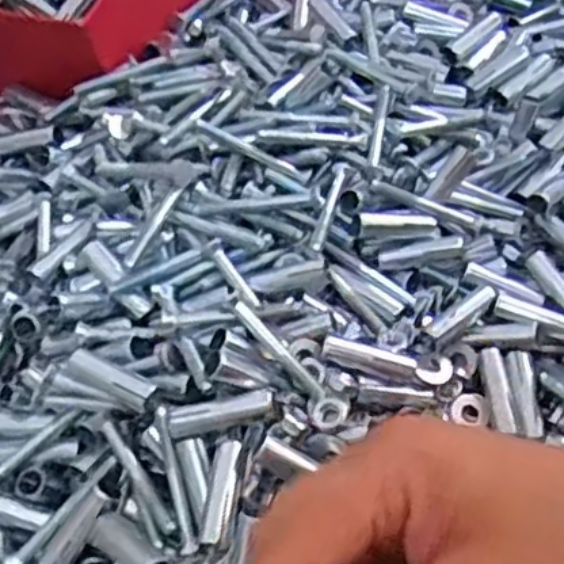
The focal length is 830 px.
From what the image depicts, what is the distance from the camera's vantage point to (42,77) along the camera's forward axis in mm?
498

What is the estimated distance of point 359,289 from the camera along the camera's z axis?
0.371 metres

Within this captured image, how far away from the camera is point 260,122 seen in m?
0.394

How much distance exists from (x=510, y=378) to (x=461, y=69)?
0.576ft

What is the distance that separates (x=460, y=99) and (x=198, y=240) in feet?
0.514

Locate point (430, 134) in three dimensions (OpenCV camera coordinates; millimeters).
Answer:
(76, -75, 411)

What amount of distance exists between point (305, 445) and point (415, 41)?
9.19 inches

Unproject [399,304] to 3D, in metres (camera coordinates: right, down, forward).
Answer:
(0.053, 0.010, 0.368)

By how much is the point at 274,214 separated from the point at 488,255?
101 mm

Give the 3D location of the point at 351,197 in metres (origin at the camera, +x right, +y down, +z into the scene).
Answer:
(0.033, -0.039, 0.376)

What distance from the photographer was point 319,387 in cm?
33.3

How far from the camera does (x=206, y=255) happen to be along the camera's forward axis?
1.200 ft

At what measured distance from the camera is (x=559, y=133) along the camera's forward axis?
1.326 feet

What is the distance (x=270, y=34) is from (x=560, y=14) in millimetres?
177

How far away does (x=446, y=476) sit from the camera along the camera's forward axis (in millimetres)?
235

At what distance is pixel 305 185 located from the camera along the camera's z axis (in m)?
0.388

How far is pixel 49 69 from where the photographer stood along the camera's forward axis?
48.6 cm

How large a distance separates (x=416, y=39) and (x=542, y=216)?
125mm
